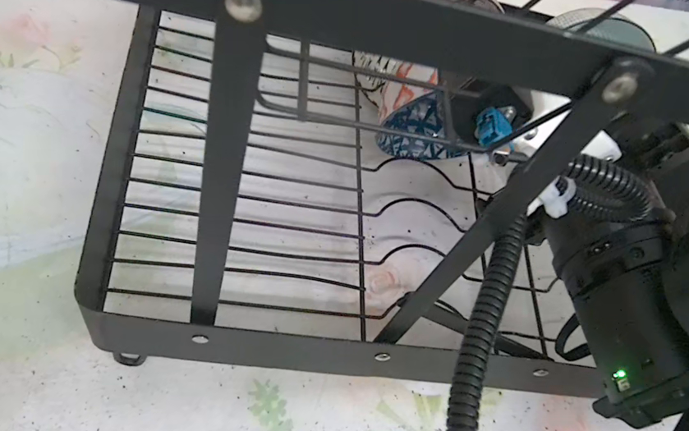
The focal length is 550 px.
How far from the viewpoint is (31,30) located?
408 mm

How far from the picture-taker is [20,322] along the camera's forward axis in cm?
30.6

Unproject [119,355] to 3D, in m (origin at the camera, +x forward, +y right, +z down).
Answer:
(0.307, -0.127, 0.074)

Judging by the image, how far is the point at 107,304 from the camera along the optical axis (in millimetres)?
321

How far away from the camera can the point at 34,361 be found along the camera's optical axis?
0.978ft

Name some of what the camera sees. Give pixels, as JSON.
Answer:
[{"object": "black wire dish rack", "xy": [300, 347]}]

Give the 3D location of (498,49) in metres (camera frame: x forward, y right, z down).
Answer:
(0.140, 0.038, -0.038)

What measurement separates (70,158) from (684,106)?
0.343m

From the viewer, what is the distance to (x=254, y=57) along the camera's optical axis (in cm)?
14.3

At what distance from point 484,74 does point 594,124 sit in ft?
0.131

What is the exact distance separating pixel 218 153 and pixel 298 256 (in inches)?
7.90

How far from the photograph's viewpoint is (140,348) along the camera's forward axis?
0.283m

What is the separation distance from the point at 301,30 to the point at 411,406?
26.4cm

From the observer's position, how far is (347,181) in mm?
407

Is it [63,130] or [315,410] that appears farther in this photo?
[63,130]

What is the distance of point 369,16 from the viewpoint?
0.132 m

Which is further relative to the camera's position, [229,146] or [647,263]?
[647,263]
